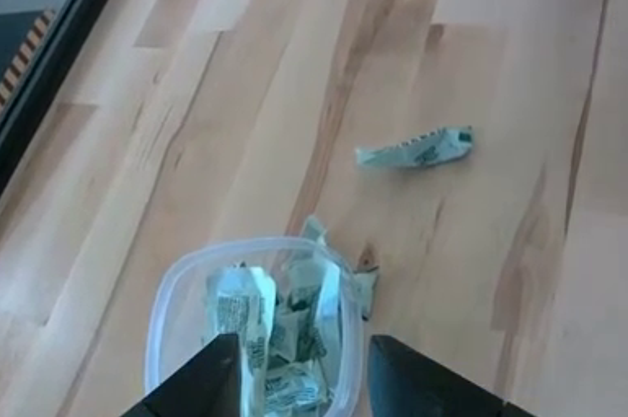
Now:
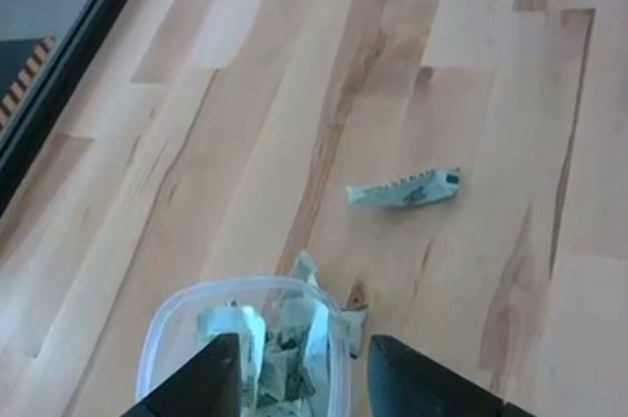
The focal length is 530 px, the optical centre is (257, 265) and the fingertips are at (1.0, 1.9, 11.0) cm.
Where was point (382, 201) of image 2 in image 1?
[392, 162]
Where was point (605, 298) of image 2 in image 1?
[622, 256]
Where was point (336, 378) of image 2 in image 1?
[348, 340]
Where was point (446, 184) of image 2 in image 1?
[458, 143]
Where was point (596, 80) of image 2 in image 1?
[615, 33]
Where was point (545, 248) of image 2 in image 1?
[560, 206]
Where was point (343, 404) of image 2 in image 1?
[355, 366]
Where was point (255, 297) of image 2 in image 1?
[264, 258]
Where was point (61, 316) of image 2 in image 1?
[69, 284]
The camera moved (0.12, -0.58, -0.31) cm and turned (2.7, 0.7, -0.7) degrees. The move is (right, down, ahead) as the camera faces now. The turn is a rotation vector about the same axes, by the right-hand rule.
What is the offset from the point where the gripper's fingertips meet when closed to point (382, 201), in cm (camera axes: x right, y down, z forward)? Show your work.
Same point in image 1: (392, 162)
Lens distortion: small, but there's too little parallax to triangulate reliably
Depth ≈ 27.4 cm
Right of the camera = (x - centre x) · depth / focal length = (382 - 257) · 27.4 / 530 = 6.5 cm
Down from the camera = (y - centre y) · depth / focal length = (201 - 265) · 27.4 / 530 = -3.3 cm
From the fingertips = (right, down, depth) - fingertips = (6.5, -3.3, 27.4) - (1.0, 1.9, 11.0) = (5.5, -5.2, 16.4) cm
Would the fingertips close on that exact spot? no
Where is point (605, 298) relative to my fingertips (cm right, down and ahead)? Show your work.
Same point in image 1: (622, 256)
Lens distortion: small, but there's too little parallax to triangulate reliably
Depth ≈ 22.3 cm
Right of the camera ≈ 14.8 cm
Down from the camera ≈ 1.4 cm
From the fingertips = (right, down, depth) - fingertips = (14.8, 1.4, 22.3) - (1.0, 1.9, 11.0) = (13.8, -0.5, 11.3) cm
Would the fingertips close on that exact spot? no
